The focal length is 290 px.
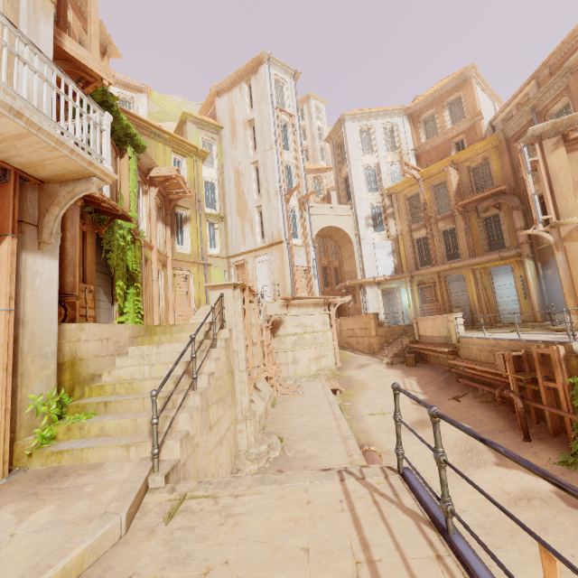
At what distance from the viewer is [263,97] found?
937 inches

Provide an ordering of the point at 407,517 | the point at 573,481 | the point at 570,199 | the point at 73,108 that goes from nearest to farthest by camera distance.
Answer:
1. the point at 407,517
2. the point at 573,481
3. the point at 73,108
4. the point at 570,199

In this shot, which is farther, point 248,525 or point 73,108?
point 73,108

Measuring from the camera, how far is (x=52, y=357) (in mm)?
4723

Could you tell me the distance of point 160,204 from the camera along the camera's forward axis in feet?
57.9

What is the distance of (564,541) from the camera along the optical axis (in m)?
5.95

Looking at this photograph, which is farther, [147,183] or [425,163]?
[425,163]

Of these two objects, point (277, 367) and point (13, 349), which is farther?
point (277, 367)

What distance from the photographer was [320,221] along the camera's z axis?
84.0ft

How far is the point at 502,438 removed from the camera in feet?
31.2

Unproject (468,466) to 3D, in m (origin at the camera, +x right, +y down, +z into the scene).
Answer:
(5.37, 5.32, 8.66)

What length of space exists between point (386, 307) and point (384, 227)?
25.0ft

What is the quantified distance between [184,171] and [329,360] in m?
16.5

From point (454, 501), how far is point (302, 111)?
5688 centimetres

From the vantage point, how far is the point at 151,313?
14.7 metres

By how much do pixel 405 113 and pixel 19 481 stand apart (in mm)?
33831

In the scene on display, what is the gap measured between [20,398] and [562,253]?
18.1m

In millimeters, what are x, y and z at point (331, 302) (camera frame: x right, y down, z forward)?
(3068, 937, 20672)

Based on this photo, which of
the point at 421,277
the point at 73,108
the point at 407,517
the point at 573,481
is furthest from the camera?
the point at 421,277

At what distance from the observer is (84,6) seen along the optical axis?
48.0ft

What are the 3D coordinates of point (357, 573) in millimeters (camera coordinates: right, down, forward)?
(487, 2033, 2062)

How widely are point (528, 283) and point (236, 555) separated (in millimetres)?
21920

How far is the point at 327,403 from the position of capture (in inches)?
471
